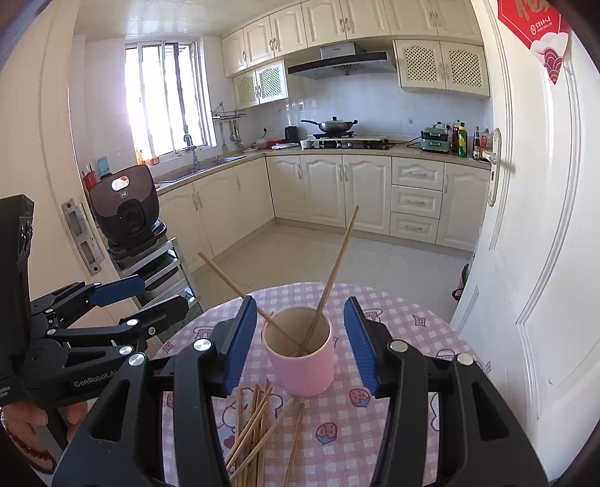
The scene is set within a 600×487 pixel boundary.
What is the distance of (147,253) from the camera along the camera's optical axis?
78.4 cm

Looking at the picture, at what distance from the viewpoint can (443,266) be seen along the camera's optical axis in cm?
147.7

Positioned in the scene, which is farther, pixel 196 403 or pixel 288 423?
pixel 288 423

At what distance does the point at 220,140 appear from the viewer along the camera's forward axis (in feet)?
7.444

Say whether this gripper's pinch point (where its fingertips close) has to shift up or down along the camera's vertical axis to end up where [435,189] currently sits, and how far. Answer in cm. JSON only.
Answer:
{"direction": "up", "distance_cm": 43.0}

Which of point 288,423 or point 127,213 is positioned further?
point 127,213

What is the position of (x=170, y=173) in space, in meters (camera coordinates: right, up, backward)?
(-1.221, 0.668, -1.880)

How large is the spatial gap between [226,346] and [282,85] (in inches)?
95.66

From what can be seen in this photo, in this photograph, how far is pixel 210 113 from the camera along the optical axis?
6.743 feet

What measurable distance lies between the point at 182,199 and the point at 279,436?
1.598 meters

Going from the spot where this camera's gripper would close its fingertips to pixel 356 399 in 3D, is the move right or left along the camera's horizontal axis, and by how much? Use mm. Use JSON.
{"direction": "right", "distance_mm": 74}

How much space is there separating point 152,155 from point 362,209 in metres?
1.970

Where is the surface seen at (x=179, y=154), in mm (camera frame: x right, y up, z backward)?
(-1179, 879, -1931)

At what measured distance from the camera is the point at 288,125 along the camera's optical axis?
238.5cm

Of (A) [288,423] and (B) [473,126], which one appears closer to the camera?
(A) [288,423]

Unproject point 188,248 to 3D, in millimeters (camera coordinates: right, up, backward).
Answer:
(-837, -32, -1603)

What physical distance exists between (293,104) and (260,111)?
49.1 centimetres

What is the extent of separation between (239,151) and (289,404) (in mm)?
2628

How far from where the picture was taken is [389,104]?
172.6cm

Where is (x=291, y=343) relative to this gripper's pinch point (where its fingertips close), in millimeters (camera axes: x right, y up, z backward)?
(-11, -87, -139)

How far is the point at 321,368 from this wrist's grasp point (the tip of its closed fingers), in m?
0.151

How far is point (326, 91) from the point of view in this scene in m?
1.965

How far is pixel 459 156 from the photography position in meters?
1.324

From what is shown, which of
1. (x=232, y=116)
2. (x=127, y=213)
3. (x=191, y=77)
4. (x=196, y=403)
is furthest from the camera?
(x=232, y=116)

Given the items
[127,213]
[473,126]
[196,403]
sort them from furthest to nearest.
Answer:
1. [473,126]
2. [127,213]
3. [196,403]

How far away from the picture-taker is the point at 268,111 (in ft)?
7.970

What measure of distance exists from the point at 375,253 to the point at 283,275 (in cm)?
72.7
